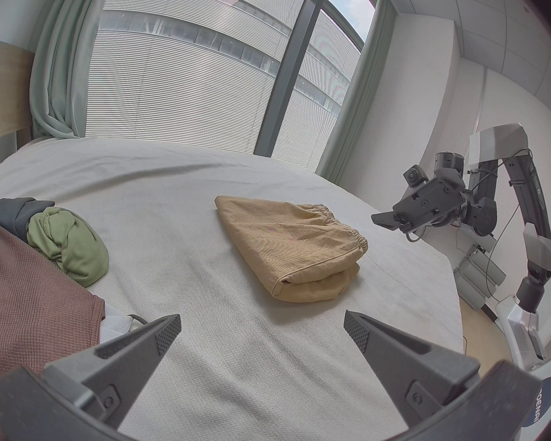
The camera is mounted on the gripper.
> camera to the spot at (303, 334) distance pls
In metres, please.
approx. 0.183 metres
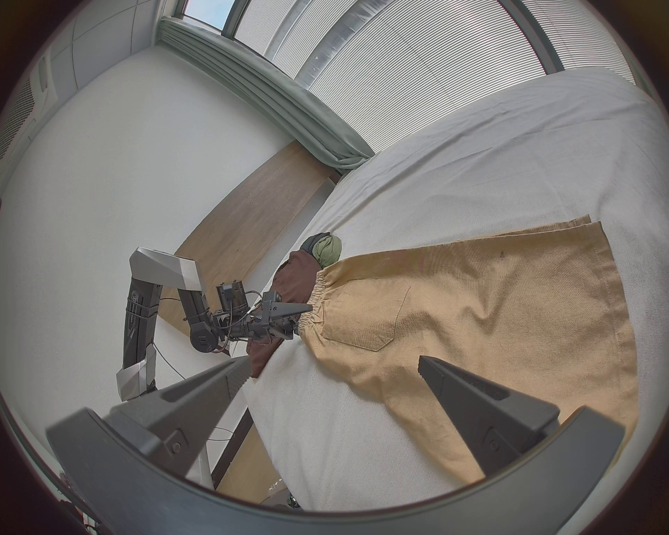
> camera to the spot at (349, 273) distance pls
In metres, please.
approx. 0.350 metres
